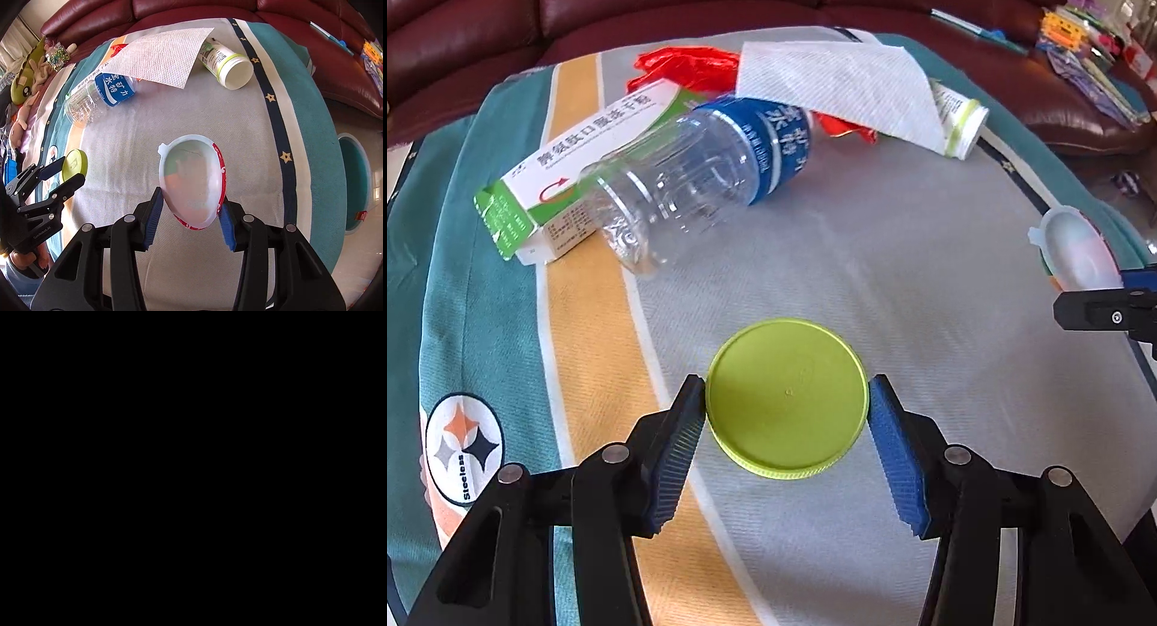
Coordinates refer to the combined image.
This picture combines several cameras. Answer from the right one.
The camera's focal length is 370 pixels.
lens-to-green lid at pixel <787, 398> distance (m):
0.118
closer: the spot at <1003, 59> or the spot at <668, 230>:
spot at <668, 230>
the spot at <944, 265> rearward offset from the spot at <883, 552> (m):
0.076
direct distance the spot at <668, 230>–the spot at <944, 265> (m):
0.158
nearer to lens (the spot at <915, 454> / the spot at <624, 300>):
spot at <915, 454>
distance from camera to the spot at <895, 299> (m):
0.190
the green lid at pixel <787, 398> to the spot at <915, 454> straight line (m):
0.050
